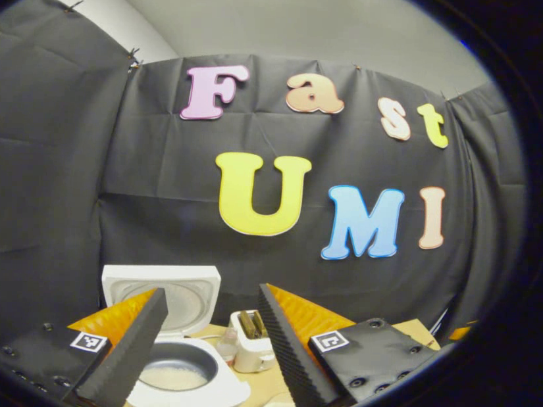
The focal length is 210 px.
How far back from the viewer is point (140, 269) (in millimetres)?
336

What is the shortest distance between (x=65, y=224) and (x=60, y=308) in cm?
42.7

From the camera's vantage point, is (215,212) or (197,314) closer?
(197,314)

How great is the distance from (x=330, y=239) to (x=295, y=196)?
0.235m

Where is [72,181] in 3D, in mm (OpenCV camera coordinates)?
(-763, -91, 544)

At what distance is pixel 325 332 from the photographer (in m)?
0.085

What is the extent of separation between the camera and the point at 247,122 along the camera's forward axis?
0.808 m

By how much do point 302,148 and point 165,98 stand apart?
2.292 ft

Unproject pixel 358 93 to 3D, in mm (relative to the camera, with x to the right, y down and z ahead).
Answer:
(450, -556, 800)

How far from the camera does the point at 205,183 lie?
77.9 cm

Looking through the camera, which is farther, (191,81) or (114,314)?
(191,81)

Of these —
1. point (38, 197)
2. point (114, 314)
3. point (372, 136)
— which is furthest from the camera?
point (372, 136)

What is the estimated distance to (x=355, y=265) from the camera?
31.28 inches

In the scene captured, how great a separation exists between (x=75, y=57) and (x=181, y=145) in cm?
72.3

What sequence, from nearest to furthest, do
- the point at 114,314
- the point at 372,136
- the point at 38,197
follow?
the point at 114,314
the point at 38,197
the point at 372,136

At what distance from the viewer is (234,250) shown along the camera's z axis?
0.776m

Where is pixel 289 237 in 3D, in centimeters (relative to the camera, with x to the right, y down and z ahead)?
(7.1, 14.6, 78.9)

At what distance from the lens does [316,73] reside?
2.671 feet

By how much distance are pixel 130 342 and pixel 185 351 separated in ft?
1.699

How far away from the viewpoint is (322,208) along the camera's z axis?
0.792 meters

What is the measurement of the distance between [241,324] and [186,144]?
80.1 centimetres

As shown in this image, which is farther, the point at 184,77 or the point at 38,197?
the point at 184,77

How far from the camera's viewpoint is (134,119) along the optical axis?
0.778m
